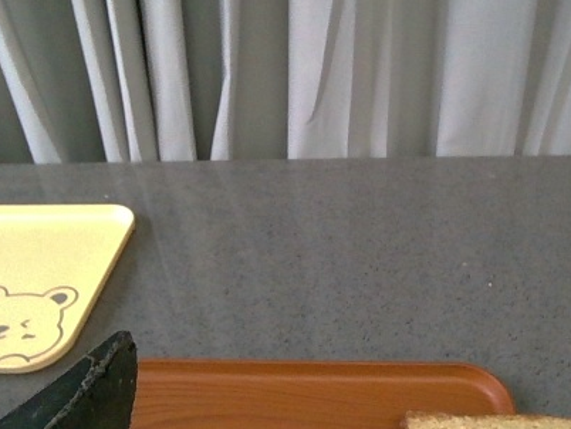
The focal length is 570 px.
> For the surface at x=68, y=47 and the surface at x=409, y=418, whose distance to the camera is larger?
The surface at x=68, y=47 is the more distant one.
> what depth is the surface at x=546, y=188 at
Estimated at 0.631 meters.
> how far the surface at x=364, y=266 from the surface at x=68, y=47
Roughly 0.440 meters.
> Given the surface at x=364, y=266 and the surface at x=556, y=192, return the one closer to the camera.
The closer one is the surface at x=364, y=266.
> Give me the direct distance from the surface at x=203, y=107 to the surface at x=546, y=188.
Looks like 0.417 meters.
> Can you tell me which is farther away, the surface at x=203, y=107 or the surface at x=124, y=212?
The surface at x=203, y=107 is the more distant one.
